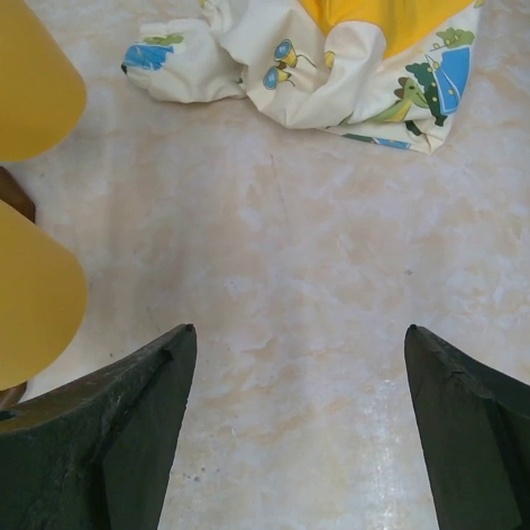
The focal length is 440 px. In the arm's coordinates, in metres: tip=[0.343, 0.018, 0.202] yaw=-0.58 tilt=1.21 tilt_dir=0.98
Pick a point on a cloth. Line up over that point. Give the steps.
Cloth: pixel (335, 56)
Going straight down, the gripper lands at: (295, 385)
Offset right in the picture ≈ 0.025 m
Offset up in the picture ≈ 0.230 m
Picture right, in the arm's axes = (cos(yaw), sin(yaw)) = (cos(-0.58), sin(-0.58)) = (0.836, -0.548)
Picture up, in the arm's axes = (-sin(yaw), cos(yaw)) = (0.548, 0.836)
Move = offset right × picture right + offset up × picture up = 0.025 × (0.836, -0.548) + 0.230 × (0.548, 0.836) = (0.147, 0.179) m
New position = tip + move = (0.343, 0.018) + (0.147, 0.179) = (0.490, 0.197) m
Length of the move = √(0.147² + 0.179²) = 0.232 m
Already lined up (within 0.02 m)? 0.232 ≥ 0.02, so no
